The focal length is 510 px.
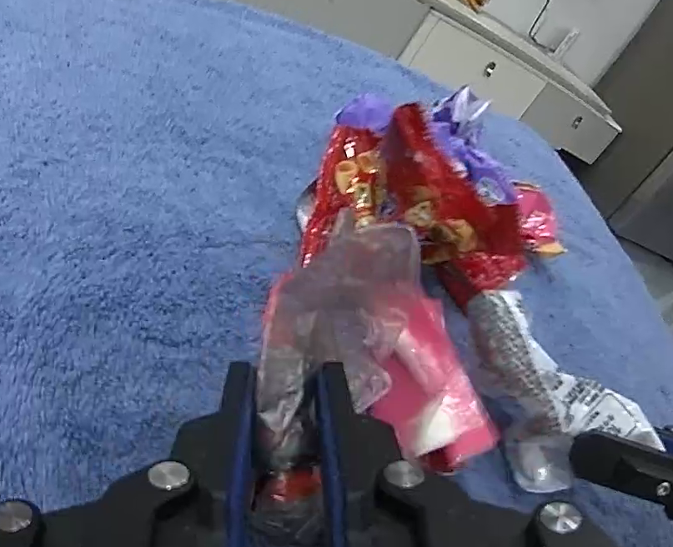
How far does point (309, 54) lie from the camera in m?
0.356

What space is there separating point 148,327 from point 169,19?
0.232m

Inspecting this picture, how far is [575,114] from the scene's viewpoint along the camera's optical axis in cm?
185.9

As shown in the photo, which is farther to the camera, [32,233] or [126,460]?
[32,233]

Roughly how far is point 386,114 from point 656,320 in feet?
1.061

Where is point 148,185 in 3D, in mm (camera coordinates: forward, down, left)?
(196, -35, 76)

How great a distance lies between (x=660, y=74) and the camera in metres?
1.834

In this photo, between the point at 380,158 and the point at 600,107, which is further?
the point at 600,107

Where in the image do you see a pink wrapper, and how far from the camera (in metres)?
(429, 388), 0.118 metres

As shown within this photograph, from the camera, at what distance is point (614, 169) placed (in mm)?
2049

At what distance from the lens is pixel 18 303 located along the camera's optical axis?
0.136 metres

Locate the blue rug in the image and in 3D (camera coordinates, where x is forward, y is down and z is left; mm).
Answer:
[2, 223], at (148, -16, 114)

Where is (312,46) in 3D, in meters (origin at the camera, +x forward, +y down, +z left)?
(0.368, -0.175, 0.016)

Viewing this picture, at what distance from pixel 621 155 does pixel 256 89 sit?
2223 millimetres

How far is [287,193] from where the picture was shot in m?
0.237

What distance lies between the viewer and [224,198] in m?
0.214

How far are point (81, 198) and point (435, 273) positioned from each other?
0.167 meters

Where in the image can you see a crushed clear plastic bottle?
[328,313]

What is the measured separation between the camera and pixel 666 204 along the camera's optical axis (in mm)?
1998

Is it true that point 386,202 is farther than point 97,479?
Yes
